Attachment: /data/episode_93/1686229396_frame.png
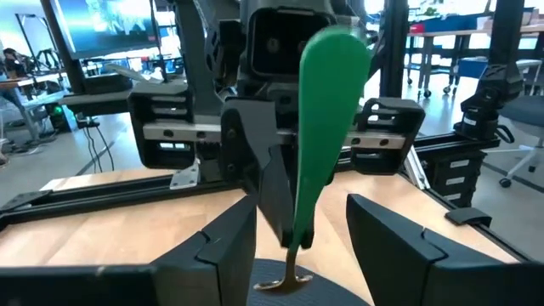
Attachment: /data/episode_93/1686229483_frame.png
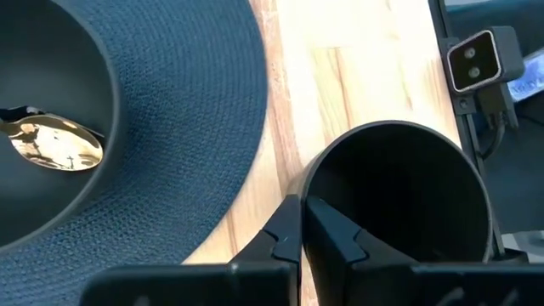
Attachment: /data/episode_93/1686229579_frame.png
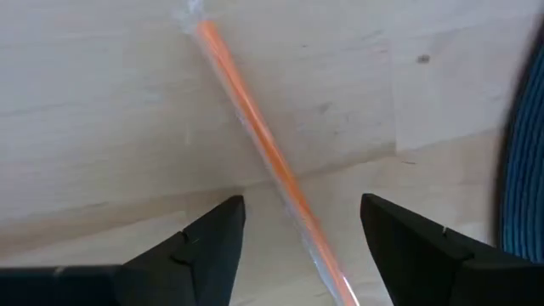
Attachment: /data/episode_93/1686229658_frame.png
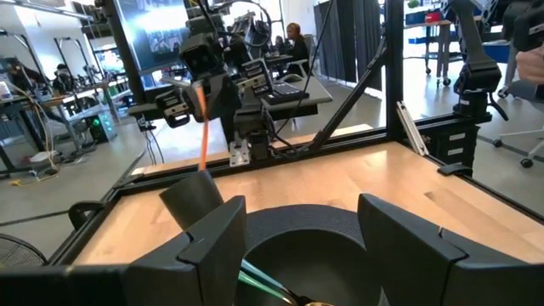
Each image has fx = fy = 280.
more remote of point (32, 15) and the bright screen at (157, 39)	point (32, 15)
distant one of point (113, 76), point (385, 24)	point (113, 76)
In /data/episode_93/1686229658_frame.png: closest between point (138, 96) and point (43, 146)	point (138, 96)
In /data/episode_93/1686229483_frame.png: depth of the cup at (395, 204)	15 cm
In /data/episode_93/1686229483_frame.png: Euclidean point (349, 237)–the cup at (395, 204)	10 cm
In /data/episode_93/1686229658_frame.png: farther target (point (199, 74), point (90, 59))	point (90, 59)
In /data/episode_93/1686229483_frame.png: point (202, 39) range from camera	23 cm
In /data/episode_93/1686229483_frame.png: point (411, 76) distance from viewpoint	26 cm
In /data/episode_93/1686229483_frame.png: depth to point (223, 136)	22 cm
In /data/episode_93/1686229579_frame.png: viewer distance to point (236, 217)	9 cm
